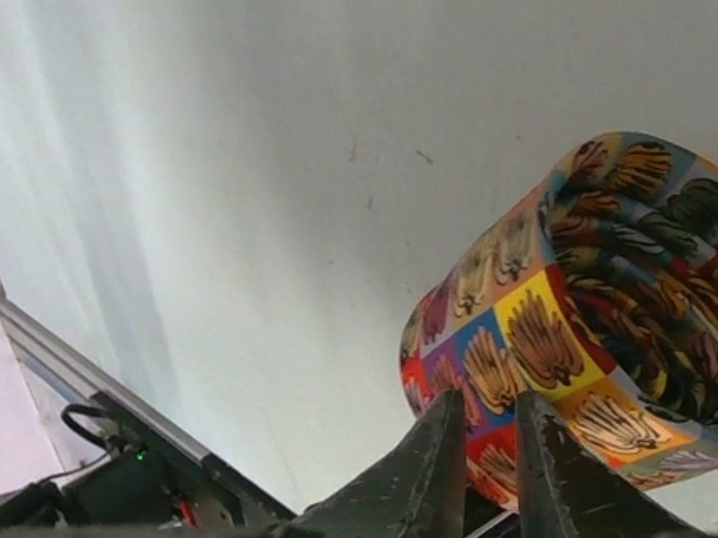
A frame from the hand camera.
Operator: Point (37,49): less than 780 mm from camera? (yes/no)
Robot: yes
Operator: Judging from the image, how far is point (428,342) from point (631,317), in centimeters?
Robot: 4.8 cm
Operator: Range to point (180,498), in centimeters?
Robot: 54.8 cm
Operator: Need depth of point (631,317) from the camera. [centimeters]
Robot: 16.0 cm
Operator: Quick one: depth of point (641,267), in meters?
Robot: 0.162 m
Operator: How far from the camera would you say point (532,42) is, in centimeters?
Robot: 19.1 cm
